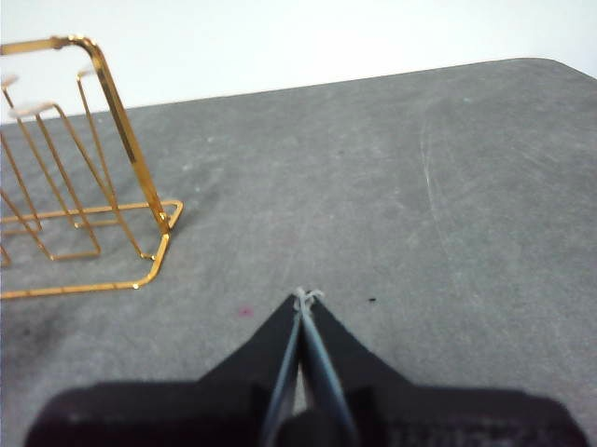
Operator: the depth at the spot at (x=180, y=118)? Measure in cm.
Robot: 65.6 cm
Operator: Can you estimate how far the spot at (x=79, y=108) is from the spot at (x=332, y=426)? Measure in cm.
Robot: 79.8 cm
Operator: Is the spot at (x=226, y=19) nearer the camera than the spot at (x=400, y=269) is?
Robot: no
